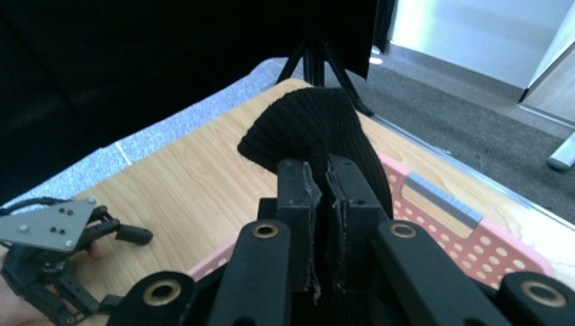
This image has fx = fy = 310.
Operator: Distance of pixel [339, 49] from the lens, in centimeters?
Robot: Roughly 136.4cm from the viewpoint.
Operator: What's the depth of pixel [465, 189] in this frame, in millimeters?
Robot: I'd say 406mm.
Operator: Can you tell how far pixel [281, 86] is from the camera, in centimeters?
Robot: It's about 60.4cm away.
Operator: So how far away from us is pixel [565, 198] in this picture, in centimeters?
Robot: Maybe 105.3cm.
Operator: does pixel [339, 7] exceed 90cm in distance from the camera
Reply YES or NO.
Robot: YES
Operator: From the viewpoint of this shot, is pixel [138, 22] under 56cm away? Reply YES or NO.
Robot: NO
